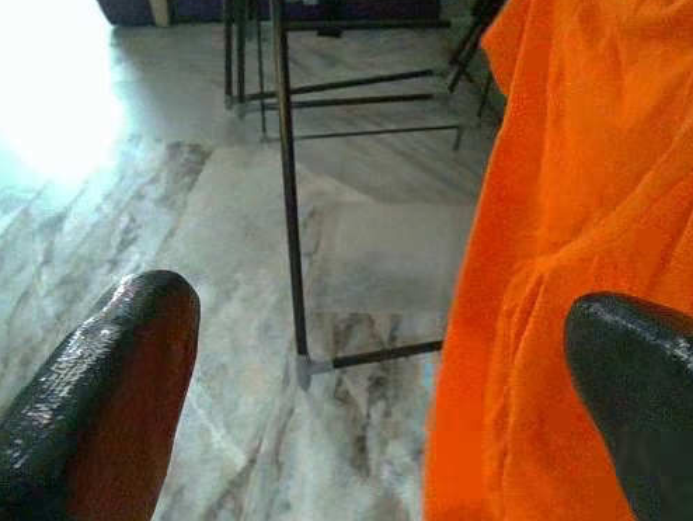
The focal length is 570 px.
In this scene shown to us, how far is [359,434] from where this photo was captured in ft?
2.772

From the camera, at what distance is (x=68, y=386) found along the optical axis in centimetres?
6.3

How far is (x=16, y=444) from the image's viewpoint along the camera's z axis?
0.056m

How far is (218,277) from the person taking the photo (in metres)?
1.032

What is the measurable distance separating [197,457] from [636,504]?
2.646ft

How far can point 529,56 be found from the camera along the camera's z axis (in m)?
0.358

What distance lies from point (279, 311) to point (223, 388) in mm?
174

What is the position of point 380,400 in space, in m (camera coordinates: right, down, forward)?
(0.055, 0.222, 0.885)

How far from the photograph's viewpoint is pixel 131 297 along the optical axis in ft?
0.271

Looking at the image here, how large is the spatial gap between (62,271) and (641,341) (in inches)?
42.71

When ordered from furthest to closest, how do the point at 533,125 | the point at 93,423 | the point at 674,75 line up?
the point at 533,125 > the point at 674,75 > the point at 93,423

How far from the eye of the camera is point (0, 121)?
4.271 feet

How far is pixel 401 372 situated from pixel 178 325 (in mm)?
860

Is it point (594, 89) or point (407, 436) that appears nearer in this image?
point (594, 89)

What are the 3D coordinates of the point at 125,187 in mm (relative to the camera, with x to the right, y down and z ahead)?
(-460, -152, 1180)

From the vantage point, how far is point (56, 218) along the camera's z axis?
1102 millimetres

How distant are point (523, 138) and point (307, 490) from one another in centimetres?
60.2

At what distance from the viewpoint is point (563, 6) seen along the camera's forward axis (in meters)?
0.328

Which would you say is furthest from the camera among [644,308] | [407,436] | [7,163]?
[7,163]

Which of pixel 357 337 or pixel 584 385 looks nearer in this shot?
pixel 584 385

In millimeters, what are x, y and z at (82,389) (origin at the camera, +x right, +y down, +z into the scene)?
(-30, 15, 63)

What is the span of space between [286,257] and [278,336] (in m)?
0.181

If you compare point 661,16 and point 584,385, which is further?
point 661,16
